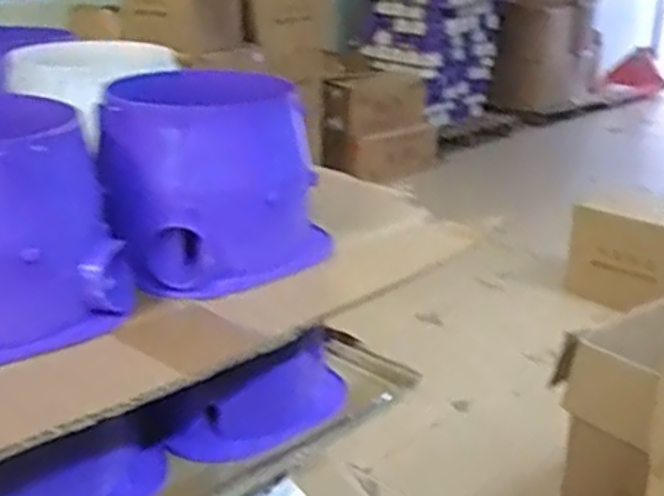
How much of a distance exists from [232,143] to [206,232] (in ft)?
0.161

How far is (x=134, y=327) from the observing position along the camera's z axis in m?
0.417

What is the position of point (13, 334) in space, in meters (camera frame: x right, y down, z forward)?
(-0.156, 0.042, 0.406)

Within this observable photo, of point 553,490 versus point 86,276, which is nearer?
point 86,276

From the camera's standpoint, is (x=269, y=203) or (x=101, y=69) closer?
(x=269, y=203)

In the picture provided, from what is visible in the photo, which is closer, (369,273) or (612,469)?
(369,273)

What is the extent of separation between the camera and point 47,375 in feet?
1.226

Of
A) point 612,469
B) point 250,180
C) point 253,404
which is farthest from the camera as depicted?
point 612,469

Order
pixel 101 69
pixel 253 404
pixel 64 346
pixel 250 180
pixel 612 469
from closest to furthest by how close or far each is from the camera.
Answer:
pixel 64 346
pixel 250 180
pixel 253 404
pixel 101 69
pixel 612 469

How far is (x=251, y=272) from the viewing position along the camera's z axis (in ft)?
1.544

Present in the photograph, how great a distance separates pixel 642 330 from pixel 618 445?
1.025 ft

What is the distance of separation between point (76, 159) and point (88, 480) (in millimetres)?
168

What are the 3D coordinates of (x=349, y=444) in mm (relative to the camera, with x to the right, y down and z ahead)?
(58, 662, 2851)

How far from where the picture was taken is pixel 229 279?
45.9 centimetres

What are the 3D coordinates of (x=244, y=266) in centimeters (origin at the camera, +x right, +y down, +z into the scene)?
(-5.0, 1.0, 47.5)

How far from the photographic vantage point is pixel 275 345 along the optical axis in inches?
15.98

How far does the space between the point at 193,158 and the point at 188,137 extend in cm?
1.1

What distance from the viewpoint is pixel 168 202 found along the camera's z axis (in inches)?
17.62

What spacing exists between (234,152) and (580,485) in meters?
2.068

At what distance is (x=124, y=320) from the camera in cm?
41.7

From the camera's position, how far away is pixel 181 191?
445mm

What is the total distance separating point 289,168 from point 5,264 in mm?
163

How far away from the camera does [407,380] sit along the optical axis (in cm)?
58.0
